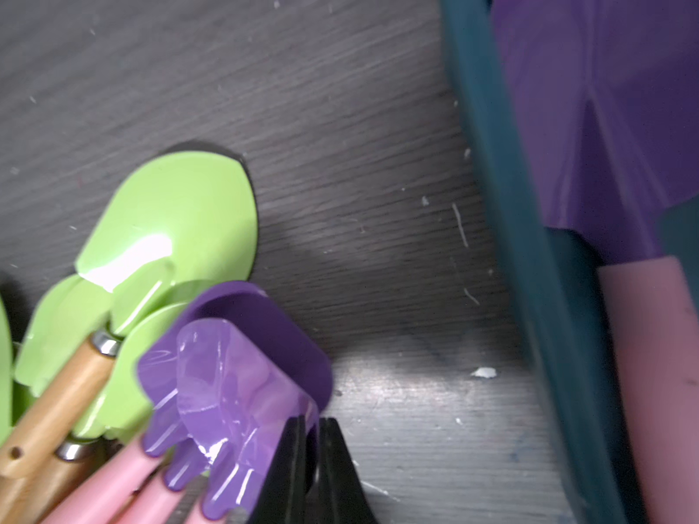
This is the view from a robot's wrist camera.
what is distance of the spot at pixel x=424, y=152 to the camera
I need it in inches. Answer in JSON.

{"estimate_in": 5}

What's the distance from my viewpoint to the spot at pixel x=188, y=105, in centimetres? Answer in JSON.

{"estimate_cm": 13}

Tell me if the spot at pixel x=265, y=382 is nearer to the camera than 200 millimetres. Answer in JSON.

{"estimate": true}

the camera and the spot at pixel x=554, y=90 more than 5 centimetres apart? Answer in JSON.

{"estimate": true}

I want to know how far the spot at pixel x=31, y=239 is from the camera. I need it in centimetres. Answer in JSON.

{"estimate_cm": 16}

